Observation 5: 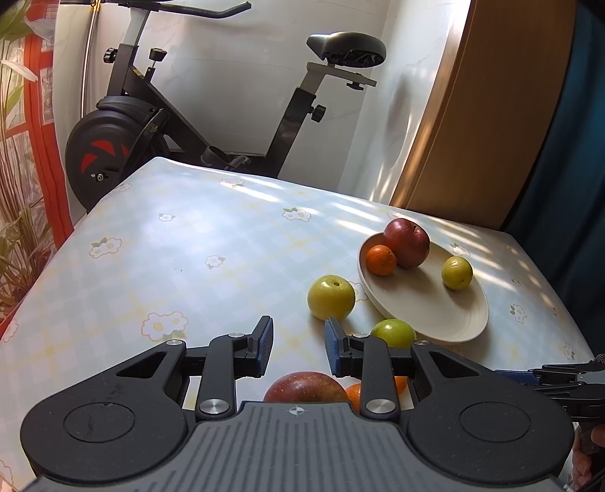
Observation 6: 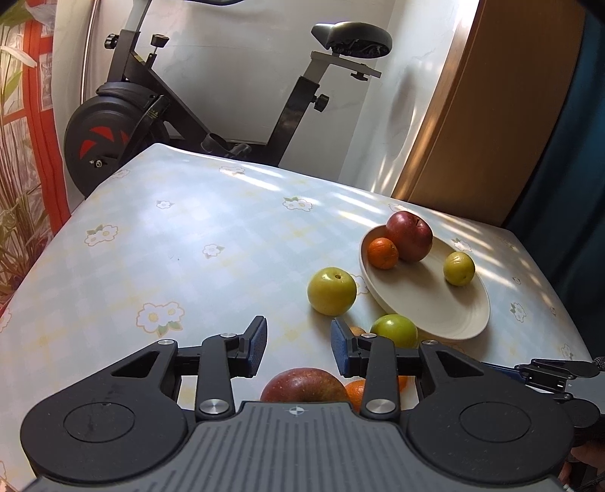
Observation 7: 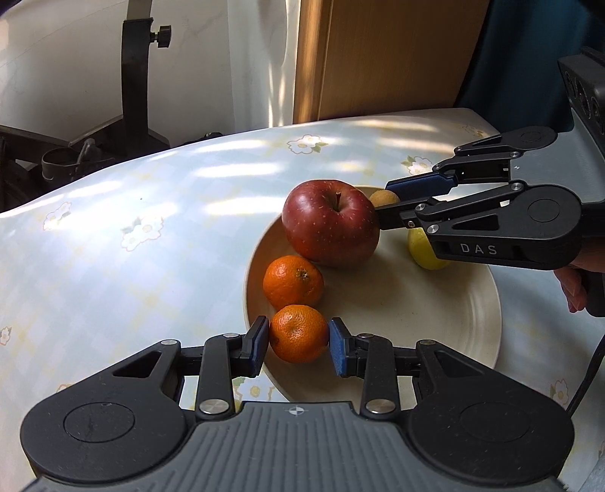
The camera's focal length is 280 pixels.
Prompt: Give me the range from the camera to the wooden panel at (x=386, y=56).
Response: 31.3 centimetres

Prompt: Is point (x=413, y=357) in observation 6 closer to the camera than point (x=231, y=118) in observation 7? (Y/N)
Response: Y

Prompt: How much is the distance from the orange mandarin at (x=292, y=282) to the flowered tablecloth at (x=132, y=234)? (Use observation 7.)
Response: 16.2 centimetres

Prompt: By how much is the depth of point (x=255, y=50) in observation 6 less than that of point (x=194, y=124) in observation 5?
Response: 17.6 centimetres

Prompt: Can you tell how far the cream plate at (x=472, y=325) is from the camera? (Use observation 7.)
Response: 19.0 centimetres

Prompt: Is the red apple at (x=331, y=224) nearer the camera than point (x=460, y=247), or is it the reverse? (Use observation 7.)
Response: point (x=460, y=247)

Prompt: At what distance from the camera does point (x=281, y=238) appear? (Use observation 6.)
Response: 35.2 centimetres

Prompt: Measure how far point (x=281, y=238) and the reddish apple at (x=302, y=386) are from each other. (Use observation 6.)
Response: 21.9 centimetres

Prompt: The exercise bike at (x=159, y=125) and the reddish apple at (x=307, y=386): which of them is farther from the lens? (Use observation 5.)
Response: the exercise bike

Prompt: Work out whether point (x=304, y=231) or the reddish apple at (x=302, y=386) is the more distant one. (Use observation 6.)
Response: point (x=304, y=231)

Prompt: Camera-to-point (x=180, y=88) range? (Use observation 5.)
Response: 90.4 centimetres

